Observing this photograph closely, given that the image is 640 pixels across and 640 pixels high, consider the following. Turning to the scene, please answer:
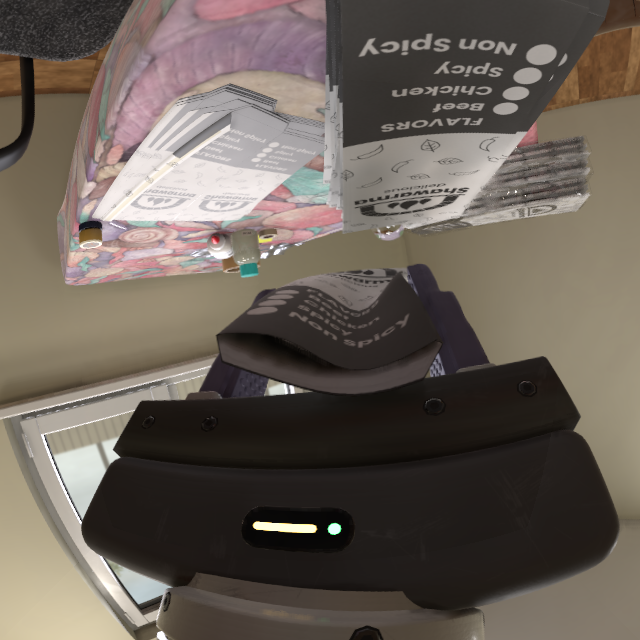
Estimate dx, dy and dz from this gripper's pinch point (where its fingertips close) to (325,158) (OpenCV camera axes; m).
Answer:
(-0.007, -0.120, 0.077)

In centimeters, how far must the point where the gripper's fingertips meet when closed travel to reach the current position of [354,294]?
2.6

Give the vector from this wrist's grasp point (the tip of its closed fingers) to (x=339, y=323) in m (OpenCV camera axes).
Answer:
(-0.005, 0.014, -0.043)

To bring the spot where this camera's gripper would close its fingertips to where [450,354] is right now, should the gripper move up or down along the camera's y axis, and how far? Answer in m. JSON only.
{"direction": "down", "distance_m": 0.023}

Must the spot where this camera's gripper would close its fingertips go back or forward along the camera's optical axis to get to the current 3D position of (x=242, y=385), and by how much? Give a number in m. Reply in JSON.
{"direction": "back", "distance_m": 0.051}

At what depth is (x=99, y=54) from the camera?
0.514 m

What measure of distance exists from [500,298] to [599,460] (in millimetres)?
1238

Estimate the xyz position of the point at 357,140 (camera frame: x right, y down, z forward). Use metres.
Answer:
(0.014, -0.067, 0.101)

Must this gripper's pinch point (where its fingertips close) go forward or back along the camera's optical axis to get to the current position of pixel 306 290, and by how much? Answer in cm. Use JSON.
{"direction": "back", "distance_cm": 2.1}

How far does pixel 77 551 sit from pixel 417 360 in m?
1.321

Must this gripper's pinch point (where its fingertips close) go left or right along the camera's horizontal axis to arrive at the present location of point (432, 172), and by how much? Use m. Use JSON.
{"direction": "right", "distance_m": 0.047}

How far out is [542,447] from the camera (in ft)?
0.133

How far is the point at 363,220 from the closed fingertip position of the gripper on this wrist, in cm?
10.8

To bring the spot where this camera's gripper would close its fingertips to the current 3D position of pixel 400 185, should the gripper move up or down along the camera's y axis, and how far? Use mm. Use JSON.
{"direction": "up", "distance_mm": 63}

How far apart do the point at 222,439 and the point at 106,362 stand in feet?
3.098

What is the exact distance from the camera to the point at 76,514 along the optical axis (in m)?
0.659

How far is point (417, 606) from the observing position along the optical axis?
2.8 cm

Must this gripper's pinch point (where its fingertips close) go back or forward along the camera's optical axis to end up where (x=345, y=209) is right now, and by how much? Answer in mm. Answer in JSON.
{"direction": "forward", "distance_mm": 43}

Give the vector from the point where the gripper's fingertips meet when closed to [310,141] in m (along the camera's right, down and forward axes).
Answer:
(-0.021, -0.152, 0.099)

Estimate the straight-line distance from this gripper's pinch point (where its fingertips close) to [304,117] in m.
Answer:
0.164
